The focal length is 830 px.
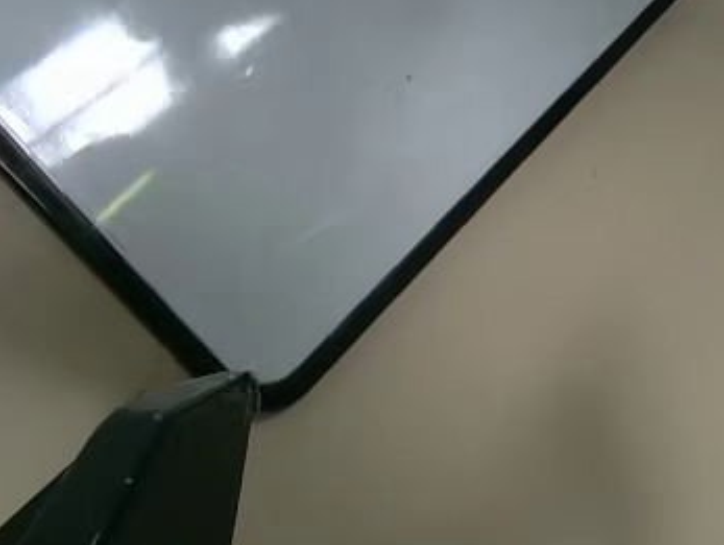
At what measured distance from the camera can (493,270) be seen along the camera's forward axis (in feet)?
0.593

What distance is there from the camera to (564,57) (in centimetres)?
20.3

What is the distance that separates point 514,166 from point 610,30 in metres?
0.053

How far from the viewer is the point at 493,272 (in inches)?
7.10

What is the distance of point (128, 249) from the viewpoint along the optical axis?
14.1 centimetres

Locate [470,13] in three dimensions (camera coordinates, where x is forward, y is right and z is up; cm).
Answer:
(18.7, 2.5, 5.8)

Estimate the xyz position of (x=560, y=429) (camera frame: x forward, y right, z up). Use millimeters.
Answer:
(160, 40, -31)

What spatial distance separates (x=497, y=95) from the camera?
19.0 cm

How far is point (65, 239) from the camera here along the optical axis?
0.138 m

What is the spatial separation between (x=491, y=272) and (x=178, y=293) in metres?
0.070

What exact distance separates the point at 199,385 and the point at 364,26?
0.099m

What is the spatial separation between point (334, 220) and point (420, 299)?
1.02 inches

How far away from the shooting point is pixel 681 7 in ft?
0.766

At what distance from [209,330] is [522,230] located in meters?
0.078

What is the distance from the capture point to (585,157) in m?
0.201

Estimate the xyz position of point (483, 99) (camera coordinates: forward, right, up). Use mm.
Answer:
(188, 28, 39)

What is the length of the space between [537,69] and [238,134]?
80mm

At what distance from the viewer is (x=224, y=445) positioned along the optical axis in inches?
3.66
